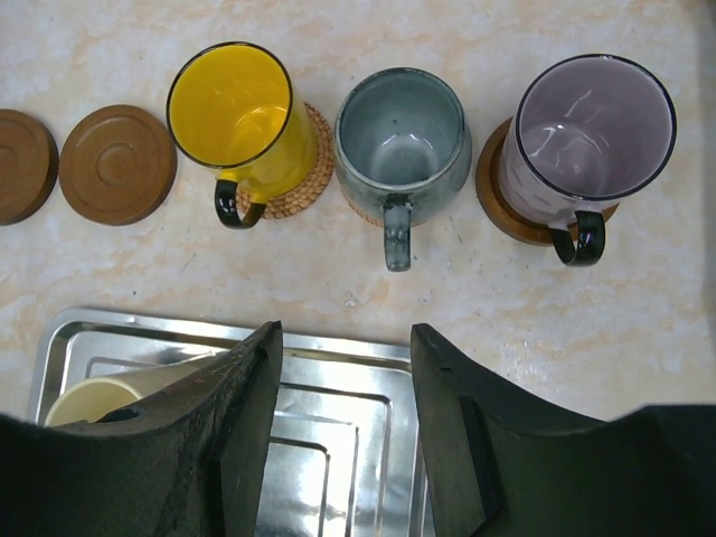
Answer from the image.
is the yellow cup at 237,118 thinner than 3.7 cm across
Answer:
nope
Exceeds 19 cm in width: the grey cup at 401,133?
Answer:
nope
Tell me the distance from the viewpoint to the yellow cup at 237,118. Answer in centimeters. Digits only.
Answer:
35.9
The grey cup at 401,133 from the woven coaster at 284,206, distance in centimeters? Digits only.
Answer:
11.1
